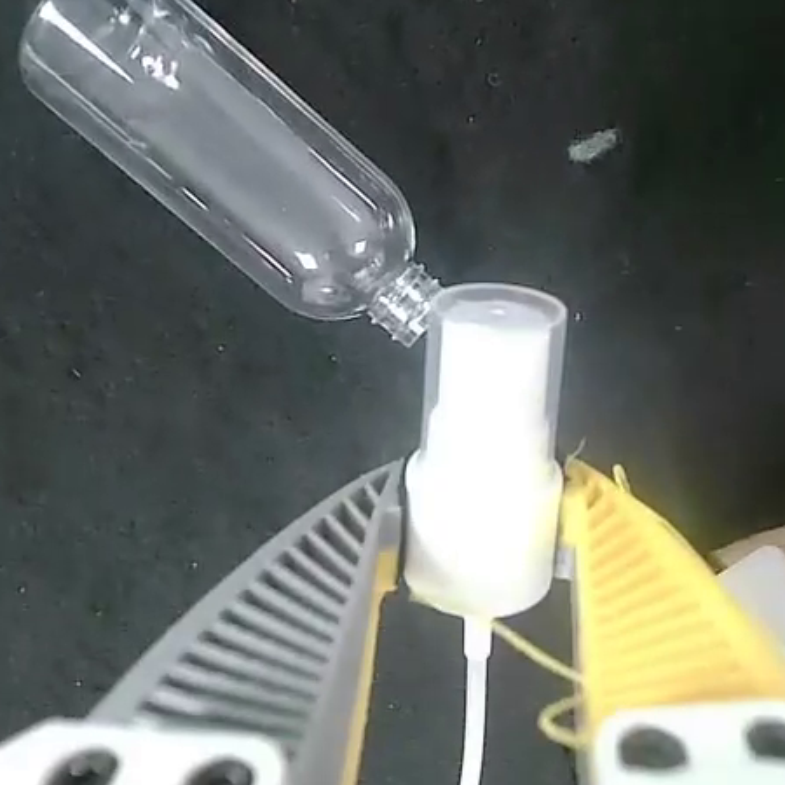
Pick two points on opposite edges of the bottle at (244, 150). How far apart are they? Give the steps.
True size ≈ 4.3 cm
Endpoints: (185, 221), (294, 93)
Size in pixels = √((294 - 185)² + (221 - 93)²) = 168 px
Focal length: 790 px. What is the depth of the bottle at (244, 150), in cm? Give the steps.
Distance = focal length × true size / size in pixels = 790 × 4.3 / 168 = 20.2 cm
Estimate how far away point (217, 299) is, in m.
0.240
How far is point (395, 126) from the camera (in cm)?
21.8
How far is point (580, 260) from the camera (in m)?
0.222
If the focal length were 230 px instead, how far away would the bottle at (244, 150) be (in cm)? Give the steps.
Distance = focal length × true size / size in pixels = 230 × 4.3 / 168 = 5.9 cm
